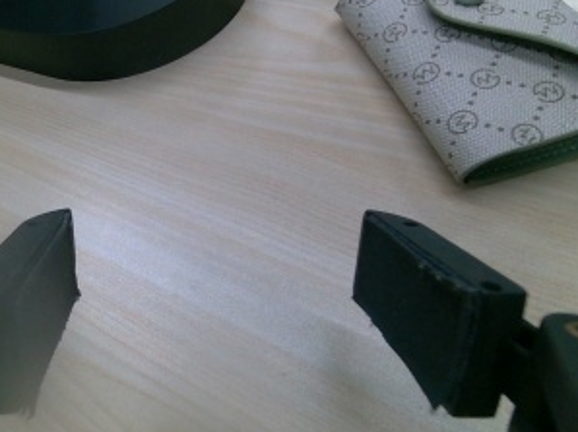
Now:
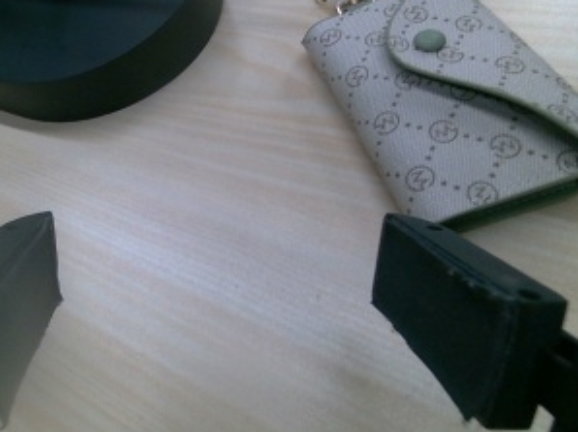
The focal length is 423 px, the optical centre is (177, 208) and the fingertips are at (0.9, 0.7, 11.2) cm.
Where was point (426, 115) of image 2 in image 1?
[467, 64]
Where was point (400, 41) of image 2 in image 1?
out of view
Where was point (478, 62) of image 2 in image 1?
[519, 15]
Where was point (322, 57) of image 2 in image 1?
[358, 18]
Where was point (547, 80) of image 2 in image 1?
out of view
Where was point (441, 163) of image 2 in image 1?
[483, 107]
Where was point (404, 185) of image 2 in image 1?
[445, 129]
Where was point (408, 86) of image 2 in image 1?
[447, 39]
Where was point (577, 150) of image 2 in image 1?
out of view
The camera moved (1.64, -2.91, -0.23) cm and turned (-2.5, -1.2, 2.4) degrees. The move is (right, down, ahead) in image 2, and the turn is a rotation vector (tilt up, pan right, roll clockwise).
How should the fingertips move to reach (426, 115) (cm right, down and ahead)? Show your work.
In image 1: (467, 64)
Lens distortion: small
With the camera's turn undone = (467, 64) rotated by (2.5, 1.2, -2.4) degrees = (478, 28)
Disparity in y = 28 − 115 = -87 px
Pixels from centre = 28 − 208 = -180 px
Depth = (focal length × move down − pixels from centre × move ahead) ÷ disparity = (423 × (-2.91) − (-180) × (-0.23)) ÷ (-87) = (-1230.93 − 41.4) ÷ (-87) = -1272.33 ÷ (-87) = 14.6 cm
Right of the camera = (x − centre x) × depth ÷ focal length = (426 − 177) × 14.6 ÷ 423 = 8.6 cm
Down from the camera = (y − centre y) × depth ÷ focal length = (115 − 208) × 14.6 ÷ 423 = -3.2 cm
Offset = (right, down, depth) − fingertips = (8.6, -3.2, 14.6) − (0.9, 0.7, 11.2) = (7.7, -3.9, 3.4) cm
Between the fingers? no
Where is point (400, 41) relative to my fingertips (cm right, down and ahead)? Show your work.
In image 1: out of view, so can't triangulate
Depth by eye ≈ 15.5 cm
Right of the camera = (x − centre x) × depth ÷ focal length = (400 − 177) × 15.5 ÷ 423 = 8.2 cm
Down from the camera = (y − centre y) × depth ÷ focal length = (41 − 208) × 15.5 ÷ 423 = -6.1 cm
Offset = (right, down, depth) − fingertips = (8.2, -6.1, 15.5) − (0.9, 0.7, 11.2) = (7.3, -6.8, 4.3) cm
Between the fingers? no
